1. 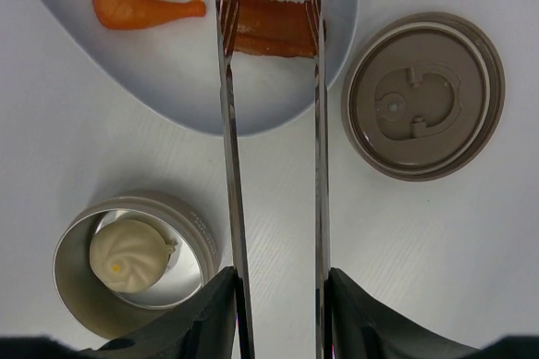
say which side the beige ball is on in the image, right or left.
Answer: Left
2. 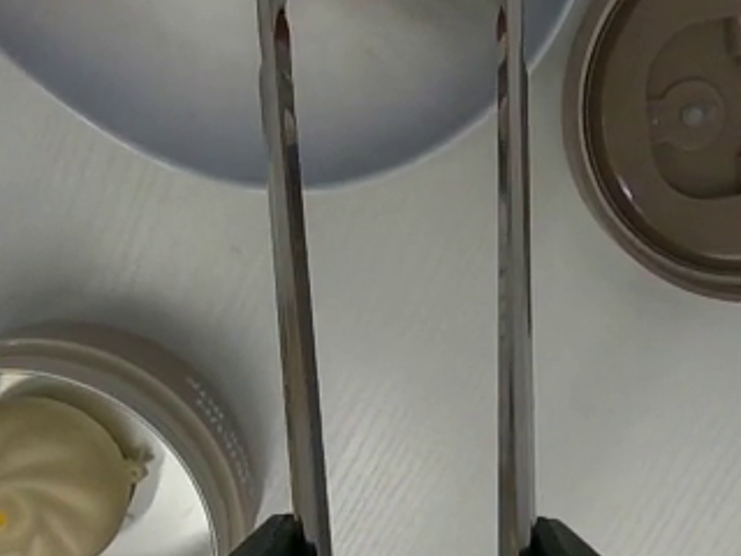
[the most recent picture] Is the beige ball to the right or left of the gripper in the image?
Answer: Left
